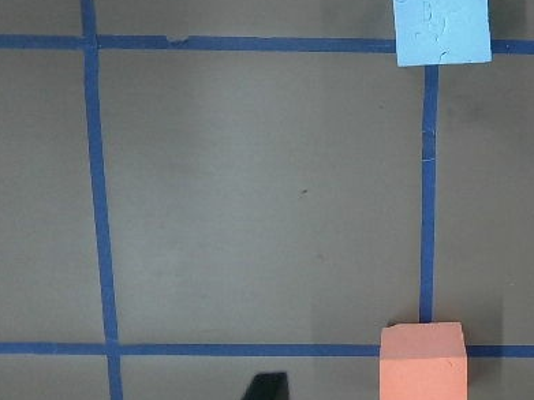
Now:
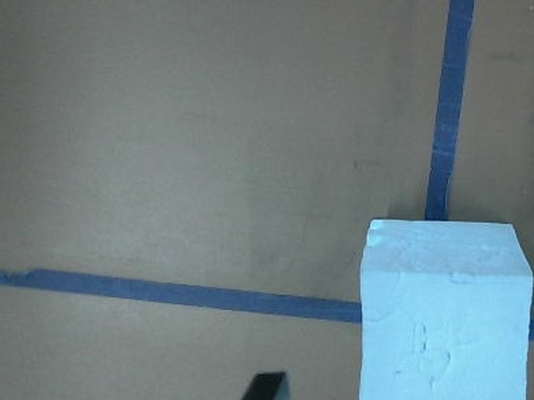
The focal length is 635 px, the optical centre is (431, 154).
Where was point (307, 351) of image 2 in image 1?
[361, 75]
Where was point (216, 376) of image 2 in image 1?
[306, 97]
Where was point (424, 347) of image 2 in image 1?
[430, 16]
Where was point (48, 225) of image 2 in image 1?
[197, 7]
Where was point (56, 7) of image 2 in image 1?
out of view
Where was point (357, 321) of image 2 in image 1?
[389, 51]
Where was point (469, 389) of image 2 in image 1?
[458, 40]
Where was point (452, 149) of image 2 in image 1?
out of view
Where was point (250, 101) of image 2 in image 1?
out of view
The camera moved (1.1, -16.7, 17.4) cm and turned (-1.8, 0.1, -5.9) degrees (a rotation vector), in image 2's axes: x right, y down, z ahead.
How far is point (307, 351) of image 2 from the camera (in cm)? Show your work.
In image 1: (361, 75)
Lens distortion: small
With the camera's turn undone = (361, 75) rotated by (1.8, -0.1, 5.9) degrees = (369, 48)
Parallax in y = 48 - 351 = -303 px
Pixels from centre = 48 - 154 = -106 px
Depth = (focal length * move down - pixels from centre * move ahead) / parallax = (635 * (-16.7) - (-106) * 17.4) / (-303) = (-10604.5 - (-1844.4)) / (-303) = -8760.1 / (-303) = 28.9 cm
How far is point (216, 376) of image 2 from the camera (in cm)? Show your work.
In image 1: (306, 97)
Lens distortion: small
With the camera's turn undone = (306, 97) rotated by (1.8, -0.1, 5.9) degrees = (312, 64)
Parallax in y = 64 - 376 = -312 px
Pixels from centre = 64 - 154 = -90 px
Depth = (focal length * move down - pixels from centre * move ahead) / parallax = (635 * (-16.7) - (-90) * 17.4) / (-312) = (-10604.5 - (-1566)) / (-312) = -9038.5 / (-312) = 29.0 cm
